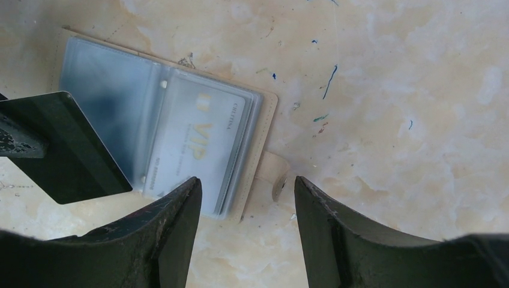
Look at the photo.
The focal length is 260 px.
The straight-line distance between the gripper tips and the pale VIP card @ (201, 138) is 5.0 centimeters.
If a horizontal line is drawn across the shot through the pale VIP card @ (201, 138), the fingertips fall below it.
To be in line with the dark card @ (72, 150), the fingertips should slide 10.5 centimeters left.
